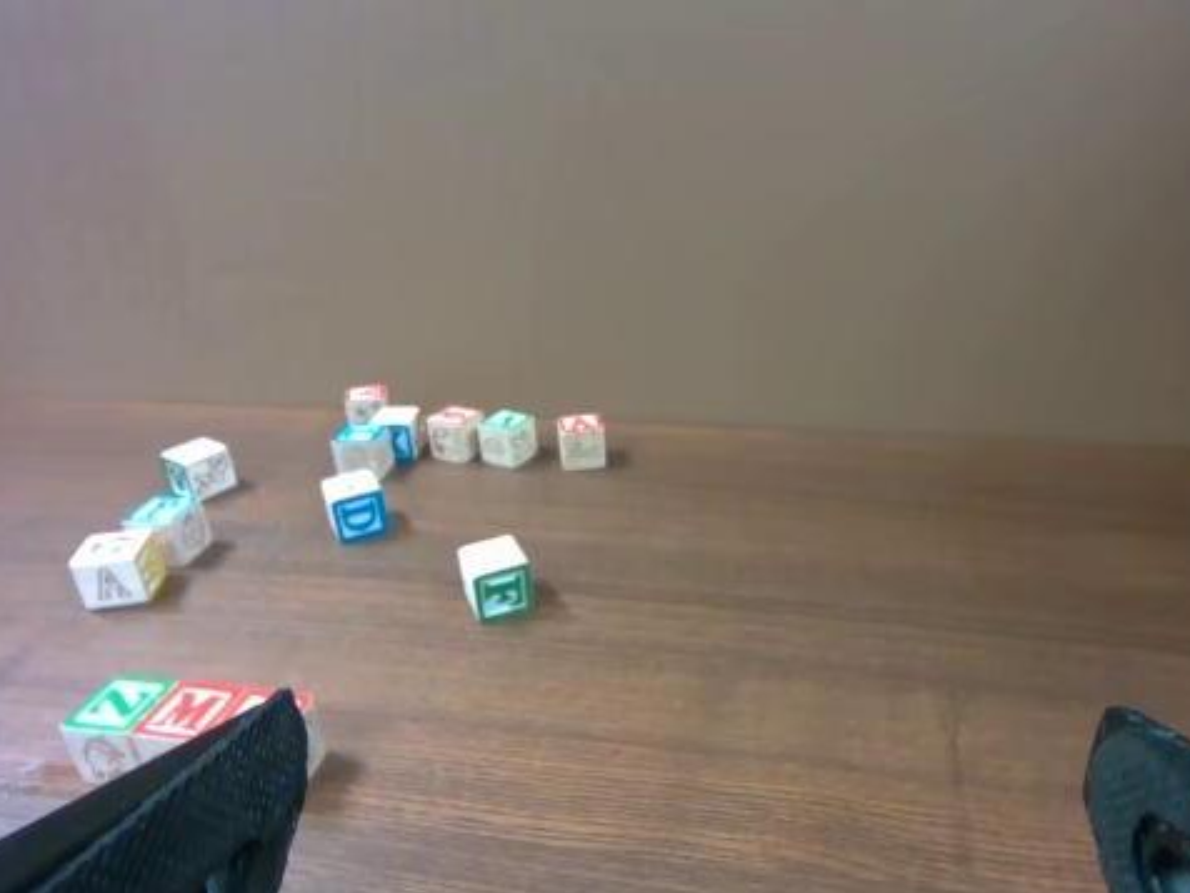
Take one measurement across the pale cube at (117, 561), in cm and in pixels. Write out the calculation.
Physical size ≈ 3.7 cm
Edges: (113, 534), (123, 603)
Size in pixels = √((123 - 113)² + (603 - 534)²) = 70 px
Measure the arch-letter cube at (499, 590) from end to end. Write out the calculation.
Physical size ≈ 4.0 cm
Edges: (488, 541), (506, 617)
Size in pixels = √((506 - 488)² + (617 - 541)²) = 78 px
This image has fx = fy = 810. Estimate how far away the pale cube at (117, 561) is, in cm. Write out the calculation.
Distance from the camera = focal length · physical size / size in pixels = 810 · 3.7 / 70 = 42.8 cm
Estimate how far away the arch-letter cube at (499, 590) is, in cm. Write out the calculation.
Distance from the camera = focal length · physical size / size in pixels = 810 · 4.0 / 78 = 41.5 cm
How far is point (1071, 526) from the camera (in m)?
0.50
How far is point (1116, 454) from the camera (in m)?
0.59
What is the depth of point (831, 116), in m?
0.54
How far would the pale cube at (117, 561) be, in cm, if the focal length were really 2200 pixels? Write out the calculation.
Distance from the camera = focal length · physical size / size in pixels = 2200 · 3.7 / 70 = 116.3 cm
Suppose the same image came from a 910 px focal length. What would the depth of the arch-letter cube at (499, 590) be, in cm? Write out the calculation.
Distance from the camera = focal length · physical size / size in pixels = 910 · 4.0 / 78 = 46.7 cm
